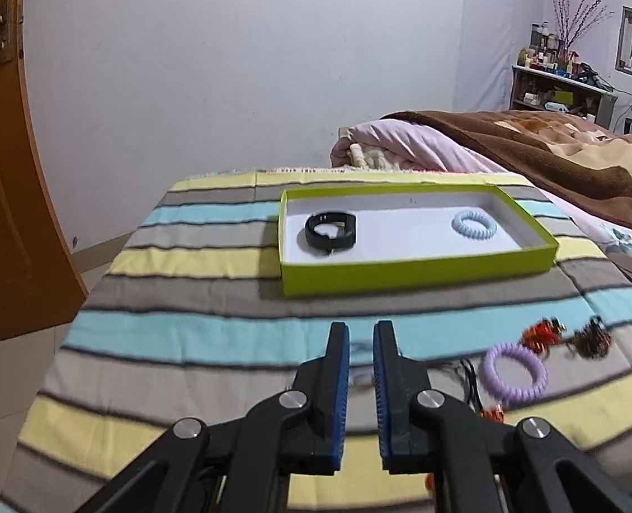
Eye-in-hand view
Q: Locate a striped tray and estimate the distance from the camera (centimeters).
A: not in frame
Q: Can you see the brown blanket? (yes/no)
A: yes
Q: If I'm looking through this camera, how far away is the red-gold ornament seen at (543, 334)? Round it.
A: roughly 23 cm
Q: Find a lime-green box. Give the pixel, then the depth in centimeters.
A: (409, 274), 29 cm
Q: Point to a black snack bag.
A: black snack bag not visible
